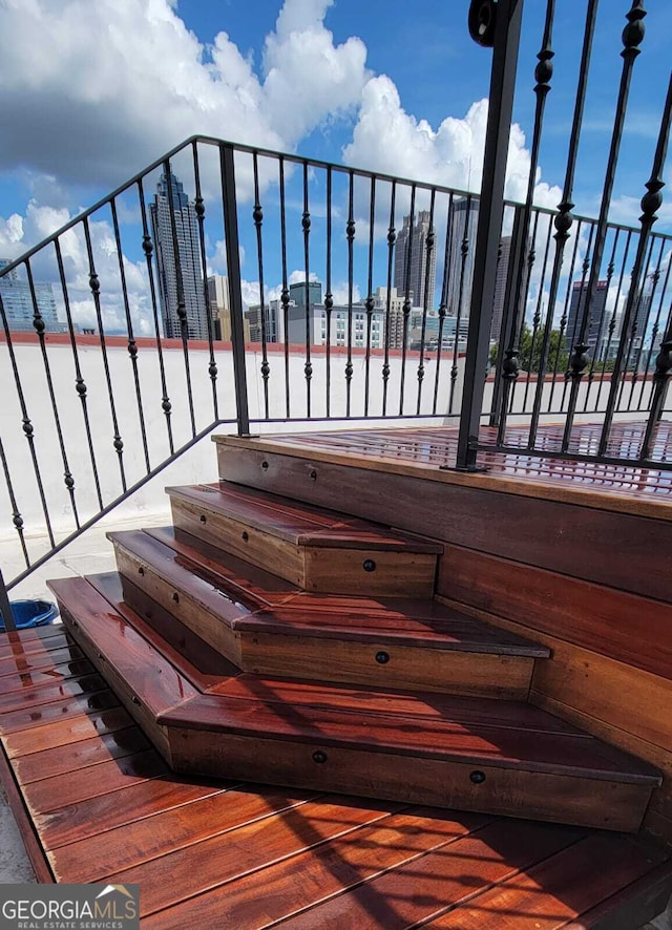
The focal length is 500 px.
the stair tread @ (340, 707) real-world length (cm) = 150
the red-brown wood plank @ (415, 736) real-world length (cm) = 113
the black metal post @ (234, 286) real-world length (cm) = 119
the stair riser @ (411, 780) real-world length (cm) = 108
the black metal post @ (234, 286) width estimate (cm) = 3
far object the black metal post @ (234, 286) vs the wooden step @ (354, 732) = black metal post
